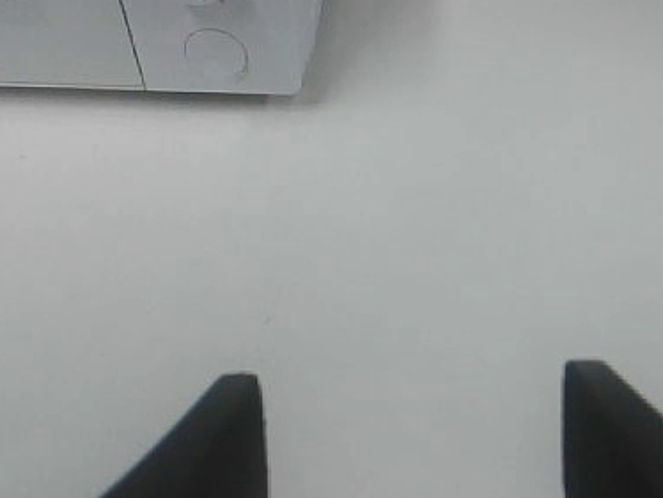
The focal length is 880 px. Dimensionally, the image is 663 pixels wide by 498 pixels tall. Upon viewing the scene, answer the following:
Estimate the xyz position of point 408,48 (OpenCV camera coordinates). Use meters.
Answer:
(0.049, -0.129, 0.563)

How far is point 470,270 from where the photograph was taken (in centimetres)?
44.4

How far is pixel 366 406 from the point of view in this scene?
400mm

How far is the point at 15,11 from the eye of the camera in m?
0.49

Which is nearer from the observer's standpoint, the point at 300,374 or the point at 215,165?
the point at 300,374

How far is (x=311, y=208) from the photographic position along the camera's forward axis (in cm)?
47.9

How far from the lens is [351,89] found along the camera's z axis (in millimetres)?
540

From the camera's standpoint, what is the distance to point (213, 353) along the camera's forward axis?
1.389 ft

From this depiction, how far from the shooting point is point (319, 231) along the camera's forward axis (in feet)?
1.53

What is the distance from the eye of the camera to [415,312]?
429 mm

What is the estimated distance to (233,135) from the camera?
0.52 meters

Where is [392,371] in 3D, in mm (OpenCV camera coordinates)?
(28, 56, 410)

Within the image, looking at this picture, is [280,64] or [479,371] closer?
[479,371]

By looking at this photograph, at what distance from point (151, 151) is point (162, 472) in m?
0.44

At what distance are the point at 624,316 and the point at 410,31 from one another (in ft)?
0.82

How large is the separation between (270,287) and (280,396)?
6.2 cm

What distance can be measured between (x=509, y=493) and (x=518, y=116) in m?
0.23

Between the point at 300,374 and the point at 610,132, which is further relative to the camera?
the point at 610,132

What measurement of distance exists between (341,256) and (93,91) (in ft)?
0.67

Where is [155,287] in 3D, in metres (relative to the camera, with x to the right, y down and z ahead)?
(-0.087, 0.019, 0.451)

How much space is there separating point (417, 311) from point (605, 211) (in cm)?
12.0
